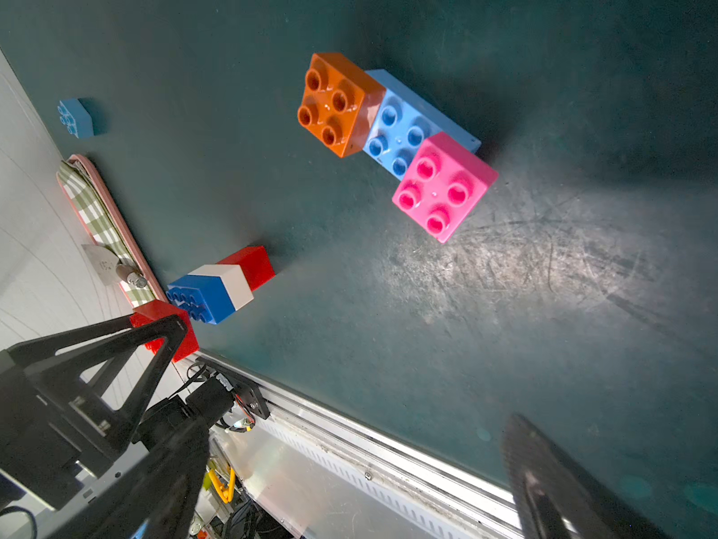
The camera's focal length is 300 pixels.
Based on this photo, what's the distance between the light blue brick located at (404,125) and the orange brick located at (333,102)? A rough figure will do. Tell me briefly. 36 millimeters
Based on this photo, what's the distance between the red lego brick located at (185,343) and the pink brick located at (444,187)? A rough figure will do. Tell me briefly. 221 millimeters
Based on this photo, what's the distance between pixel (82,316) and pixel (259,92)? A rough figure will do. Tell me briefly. 661 millimeters
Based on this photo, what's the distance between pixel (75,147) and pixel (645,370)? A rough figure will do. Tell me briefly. 731 millimeters
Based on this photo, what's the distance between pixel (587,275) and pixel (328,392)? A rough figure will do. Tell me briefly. 271 millimeters
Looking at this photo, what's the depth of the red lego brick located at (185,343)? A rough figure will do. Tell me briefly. About 233 millimeters from the camera.
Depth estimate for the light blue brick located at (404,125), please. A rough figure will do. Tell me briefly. I'd estimate 148 millimeters.
